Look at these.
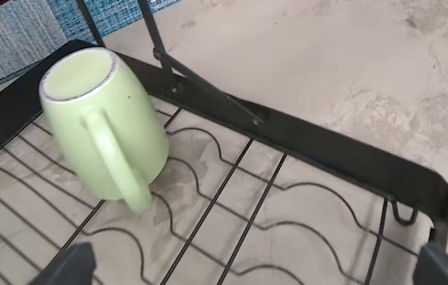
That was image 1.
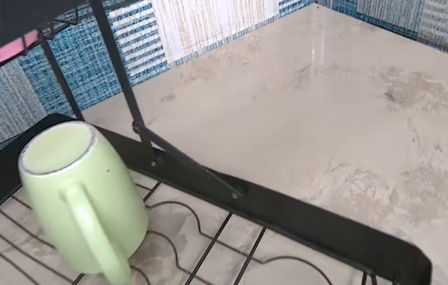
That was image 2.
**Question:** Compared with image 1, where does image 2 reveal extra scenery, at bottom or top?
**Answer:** top

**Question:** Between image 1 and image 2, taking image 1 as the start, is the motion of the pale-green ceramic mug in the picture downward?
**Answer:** yes

